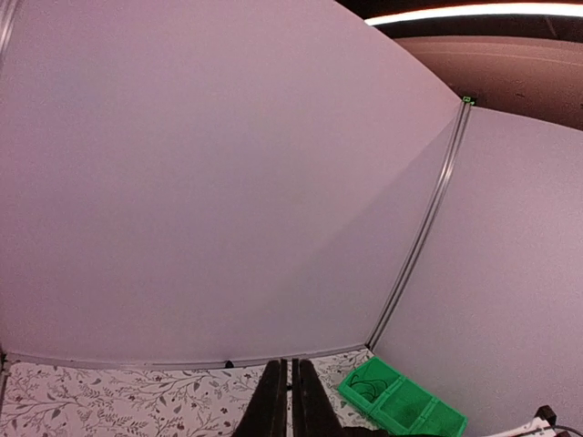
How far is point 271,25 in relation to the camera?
52.6 cm

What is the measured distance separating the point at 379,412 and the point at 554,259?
0.615 metres

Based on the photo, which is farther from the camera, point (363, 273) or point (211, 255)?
point (363, 273)

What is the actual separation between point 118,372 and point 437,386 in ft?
3.067

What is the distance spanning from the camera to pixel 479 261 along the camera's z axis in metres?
0.804

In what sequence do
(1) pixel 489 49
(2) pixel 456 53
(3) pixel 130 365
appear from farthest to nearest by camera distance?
(2) pixel 456 53, (1) pixel 489 49, (3) pixel 130 365

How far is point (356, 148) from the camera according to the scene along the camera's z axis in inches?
28.95

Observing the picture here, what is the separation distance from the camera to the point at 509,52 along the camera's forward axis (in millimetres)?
1720

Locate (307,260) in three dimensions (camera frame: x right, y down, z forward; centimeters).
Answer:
(4.8, 12.0, 79.4)

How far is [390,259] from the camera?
0.964m

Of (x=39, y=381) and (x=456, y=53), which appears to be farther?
(x=456, y=53)

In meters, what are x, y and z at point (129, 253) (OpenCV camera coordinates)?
(-0.320, 0.079, 0.567)

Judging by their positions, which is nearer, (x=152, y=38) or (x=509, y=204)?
(x=152, y=38)

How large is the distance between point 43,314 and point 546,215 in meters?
1.259

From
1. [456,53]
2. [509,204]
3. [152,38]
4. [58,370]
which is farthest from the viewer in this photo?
[456,53]

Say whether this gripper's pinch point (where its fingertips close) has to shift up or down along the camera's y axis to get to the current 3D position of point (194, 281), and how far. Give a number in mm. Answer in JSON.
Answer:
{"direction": "down", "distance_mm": 99}

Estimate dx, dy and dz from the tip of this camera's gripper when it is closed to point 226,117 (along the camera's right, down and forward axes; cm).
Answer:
(-11.9, -23.5, 47.0)

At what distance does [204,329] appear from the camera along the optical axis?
2.364 feet

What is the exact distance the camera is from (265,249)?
0.720 metres

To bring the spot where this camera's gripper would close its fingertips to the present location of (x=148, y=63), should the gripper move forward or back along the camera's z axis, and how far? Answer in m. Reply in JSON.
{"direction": "forward", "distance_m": 0.364}

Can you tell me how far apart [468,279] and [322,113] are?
2.148ft

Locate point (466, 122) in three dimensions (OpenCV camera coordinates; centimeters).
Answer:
(59.4, -30.6, 88.8)

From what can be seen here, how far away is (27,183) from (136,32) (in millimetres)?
331

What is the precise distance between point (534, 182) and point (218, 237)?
85.2cm

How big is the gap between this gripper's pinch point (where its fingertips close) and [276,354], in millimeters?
873

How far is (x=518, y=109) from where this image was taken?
8.079 ft

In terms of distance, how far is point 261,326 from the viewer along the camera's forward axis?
80.5 centimetres
